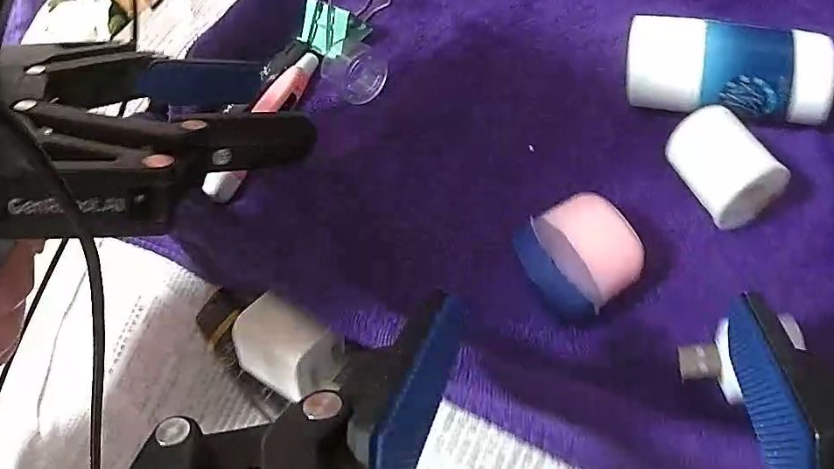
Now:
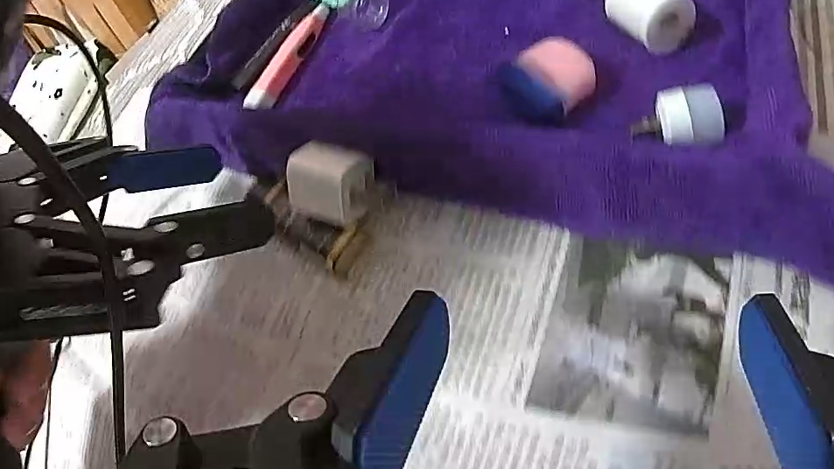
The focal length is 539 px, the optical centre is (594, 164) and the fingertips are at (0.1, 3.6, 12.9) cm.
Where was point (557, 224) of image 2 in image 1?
[568, 462]
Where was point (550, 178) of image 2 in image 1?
[565, 404]
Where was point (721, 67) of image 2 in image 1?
[806, 260]
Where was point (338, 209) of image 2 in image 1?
[297, 391]
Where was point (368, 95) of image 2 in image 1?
[348, 209]
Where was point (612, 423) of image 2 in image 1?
out of view
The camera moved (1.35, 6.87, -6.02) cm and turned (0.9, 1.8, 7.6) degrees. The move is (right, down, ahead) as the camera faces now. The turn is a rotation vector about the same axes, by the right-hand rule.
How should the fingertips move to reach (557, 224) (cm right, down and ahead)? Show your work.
Same point in image 1: (568, 462)
Lens distortion: too large to triangulate
Estimated depth ≈ 20.0 cm
Right of the camera = (x − centre x) × depth ÷ focal length = (557 − 594) × 20.0 ÷ 539 = -1.4 cm
Down from the camera = (y − centre y) × depth ÷ focal length = (224 − 164) × 20.0 ÷ 539 = 2.2 cm
From the fingertips = (right, down, depth) − fingertips = (-1.4, 2.2, 20.0) − (0.1, 3.6, 12.9) = (-1.5, -1.4, 7.1) cm
Between the fingers? no
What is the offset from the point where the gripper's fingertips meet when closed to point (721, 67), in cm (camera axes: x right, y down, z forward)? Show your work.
Same point in image 1: (806, 260)
Lens distortion: small
With the camera's turn undone = (806, 260) rotated by (-0.9, -1.8, -7.6) degrees = (798, 240)
Disparity in y = 240 − 67 = 173 px
Pixels from centre = 240 − 164 = 76 px
Depth = (focal length × move down − pixels from centre × move ahead) ÷ disparity = (539 × 6.87 − 76 × (-6.02)) ÷ 173 = (3702.93 − (-457.52)) ÷ 173 = 4160.45 ÷ 173 = 24.0 cm
Right of the camera ≈ 5.8 cm
Down from the camera ≈ -4.4 cm
From the fingertips = (right, down, depth) − fingertips = (5.8, -4.4, 24.0) − (0.1, 3.6, 12.9) = (5.7, -8.0, 11.1) cm
Between the fingers? no
